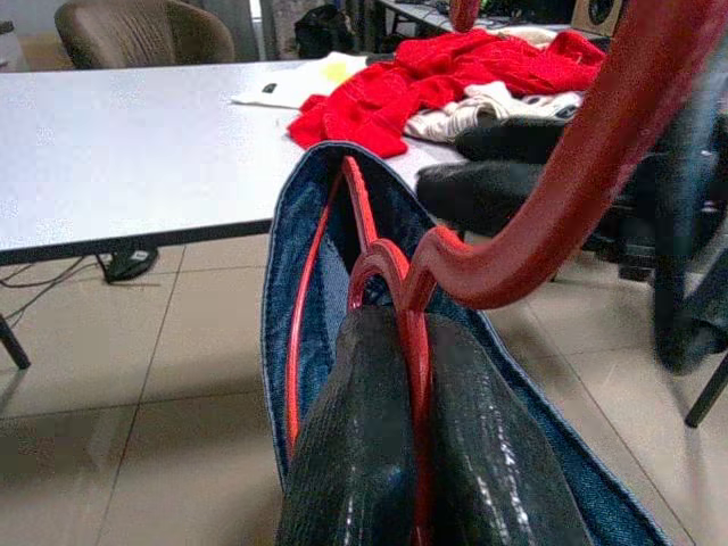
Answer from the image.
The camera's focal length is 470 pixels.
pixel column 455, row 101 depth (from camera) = 643 mm
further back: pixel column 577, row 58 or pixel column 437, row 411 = pixel column 577, row 58
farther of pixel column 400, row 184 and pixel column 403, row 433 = pixel column 400, row 184
